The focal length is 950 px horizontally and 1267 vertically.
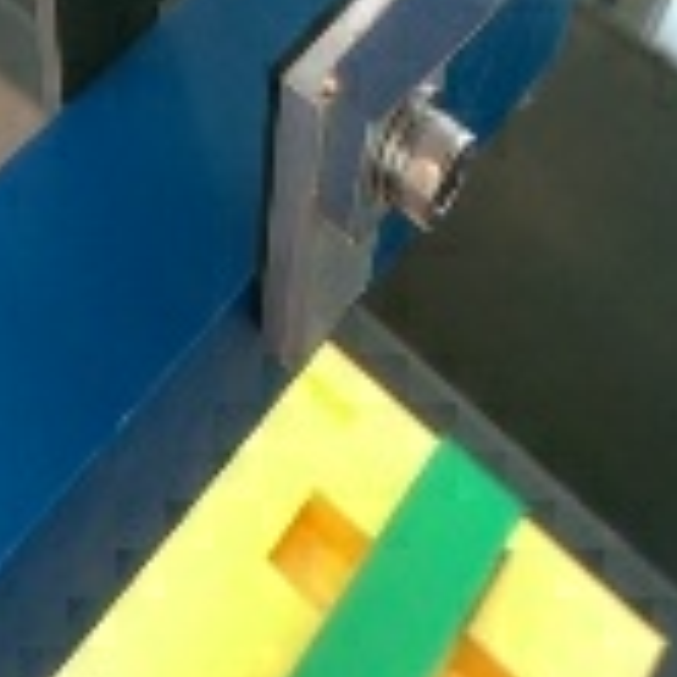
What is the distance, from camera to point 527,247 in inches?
16.50

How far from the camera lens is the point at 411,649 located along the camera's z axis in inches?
13.14

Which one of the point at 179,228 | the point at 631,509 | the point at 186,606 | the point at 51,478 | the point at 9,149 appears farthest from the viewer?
the point at 9,149

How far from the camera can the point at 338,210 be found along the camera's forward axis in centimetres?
12.7

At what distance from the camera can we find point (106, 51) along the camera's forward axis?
0.508 feet

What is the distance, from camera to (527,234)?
41.6 centimetres

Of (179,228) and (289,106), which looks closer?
(289,106)

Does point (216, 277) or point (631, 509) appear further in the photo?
point (631, 509)

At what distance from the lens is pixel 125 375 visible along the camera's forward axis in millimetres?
127

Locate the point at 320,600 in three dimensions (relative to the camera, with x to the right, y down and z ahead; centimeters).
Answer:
(-0.8, 8.0, 38.9)

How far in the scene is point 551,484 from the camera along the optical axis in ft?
1.543

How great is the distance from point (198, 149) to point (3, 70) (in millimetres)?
427

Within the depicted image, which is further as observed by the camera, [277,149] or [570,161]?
[570,161]

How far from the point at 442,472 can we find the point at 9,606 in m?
0.263

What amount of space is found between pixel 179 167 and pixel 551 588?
27.7 centimetres

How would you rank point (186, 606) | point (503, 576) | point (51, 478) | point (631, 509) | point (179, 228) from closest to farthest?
point (51, 478)
point (179, 228)
point (186, 606)
point (503, 576)
point (631, 509)

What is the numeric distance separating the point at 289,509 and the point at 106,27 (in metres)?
0.253

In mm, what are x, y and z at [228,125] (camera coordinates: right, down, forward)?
(-18, -25, 152)

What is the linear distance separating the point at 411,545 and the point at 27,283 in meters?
0.238

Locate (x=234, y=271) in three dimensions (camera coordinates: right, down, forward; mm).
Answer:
(-15, -7, 138)

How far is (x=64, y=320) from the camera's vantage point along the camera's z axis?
0.429ft

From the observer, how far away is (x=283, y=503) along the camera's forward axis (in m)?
0.389

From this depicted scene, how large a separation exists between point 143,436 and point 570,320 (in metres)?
0.319
